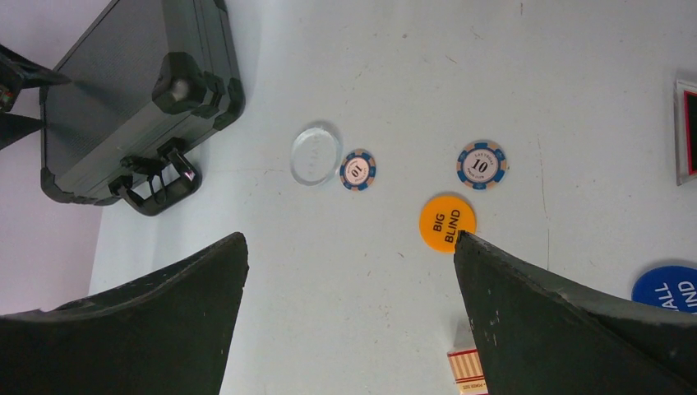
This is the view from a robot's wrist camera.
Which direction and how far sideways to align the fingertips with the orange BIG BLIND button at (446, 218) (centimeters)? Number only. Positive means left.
-8.3
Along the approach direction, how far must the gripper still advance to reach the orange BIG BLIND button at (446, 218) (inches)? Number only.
3.9
